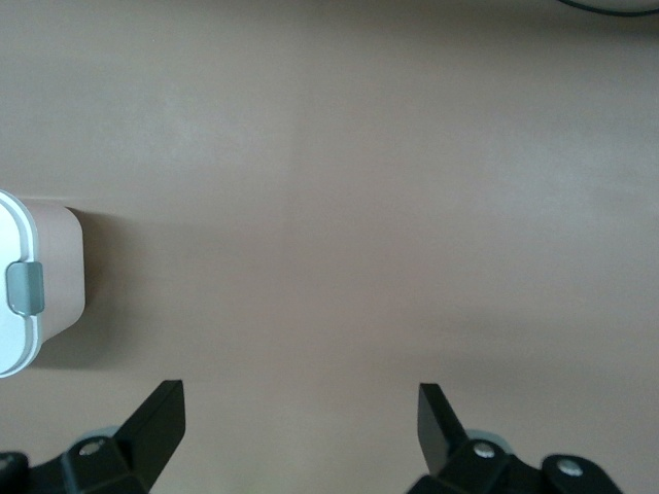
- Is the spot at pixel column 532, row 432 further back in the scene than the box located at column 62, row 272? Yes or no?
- yes
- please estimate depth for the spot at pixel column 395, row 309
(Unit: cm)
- 62.5 centimeters
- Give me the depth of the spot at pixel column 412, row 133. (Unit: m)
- 0.594 meters
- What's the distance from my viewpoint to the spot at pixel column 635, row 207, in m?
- 0.602 meters
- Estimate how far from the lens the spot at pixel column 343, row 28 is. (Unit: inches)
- 22.8 inches
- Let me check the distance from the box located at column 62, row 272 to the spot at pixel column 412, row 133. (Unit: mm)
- 538 millimeters
